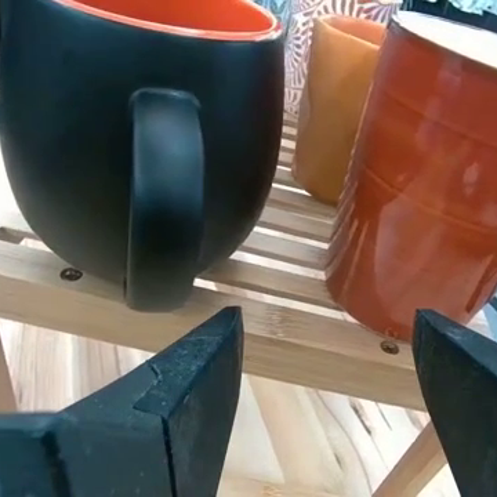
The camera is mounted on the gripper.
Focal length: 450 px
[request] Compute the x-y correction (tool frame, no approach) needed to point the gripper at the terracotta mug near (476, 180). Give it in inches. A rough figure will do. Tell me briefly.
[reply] Slide 2 inches to the right and 1 inch up.
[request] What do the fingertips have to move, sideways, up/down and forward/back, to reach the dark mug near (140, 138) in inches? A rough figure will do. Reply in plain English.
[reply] Looks like 2 inches to the left, 2 inches up and 1 inch forward.
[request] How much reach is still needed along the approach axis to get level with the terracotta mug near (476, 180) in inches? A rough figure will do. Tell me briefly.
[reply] Something like 2 inches.
